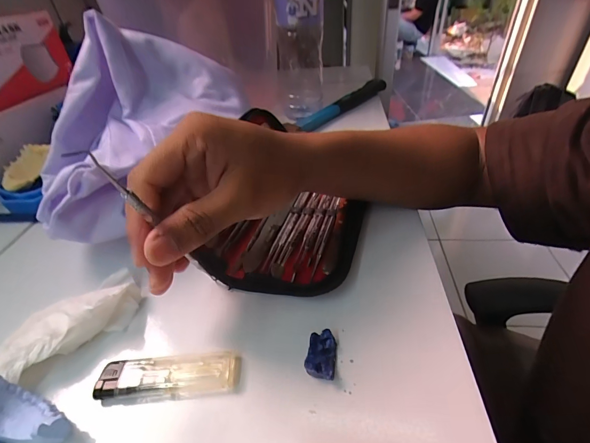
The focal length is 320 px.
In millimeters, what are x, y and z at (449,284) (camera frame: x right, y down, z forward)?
(316, 129, 646)

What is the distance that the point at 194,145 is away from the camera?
0.171 metres

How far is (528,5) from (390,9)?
1.271m

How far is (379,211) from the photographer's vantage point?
0.303 metres

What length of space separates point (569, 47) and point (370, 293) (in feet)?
6.882

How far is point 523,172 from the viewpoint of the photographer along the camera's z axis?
0.278 m

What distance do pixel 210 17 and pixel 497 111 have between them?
63.96 inches

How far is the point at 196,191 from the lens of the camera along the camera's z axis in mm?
215

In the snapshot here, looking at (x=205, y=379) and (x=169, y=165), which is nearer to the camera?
(x=169, y=165)

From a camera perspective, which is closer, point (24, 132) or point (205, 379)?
point (205, 379)

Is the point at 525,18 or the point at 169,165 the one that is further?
the point at 525,18

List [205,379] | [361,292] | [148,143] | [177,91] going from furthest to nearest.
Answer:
[177,91] → [148,143] → [361,292] → [205,379]

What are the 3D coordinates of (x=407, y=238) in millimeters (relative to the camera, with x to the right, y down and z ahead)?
(103, 15, 290)

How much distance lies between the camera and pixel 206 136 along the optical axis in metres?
0.172

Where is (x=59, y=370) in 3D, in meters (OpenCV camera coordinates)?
(-0.153, 0.097, 0.206)

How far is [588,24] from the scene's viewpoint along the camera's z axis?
1.528 meters

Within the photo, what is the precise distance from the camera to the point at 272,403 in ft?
0.611

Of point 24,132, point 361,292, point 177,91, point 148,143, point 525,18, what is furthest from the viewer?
point 525,18

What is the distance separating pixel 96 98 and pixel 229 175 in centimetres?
23.4

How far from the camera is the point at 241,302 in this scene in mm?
243

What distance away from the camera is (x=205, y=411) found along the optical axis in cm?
18.5

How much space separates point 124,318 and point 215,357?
0.081 m

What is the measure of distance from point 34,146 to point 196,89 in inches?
8.20
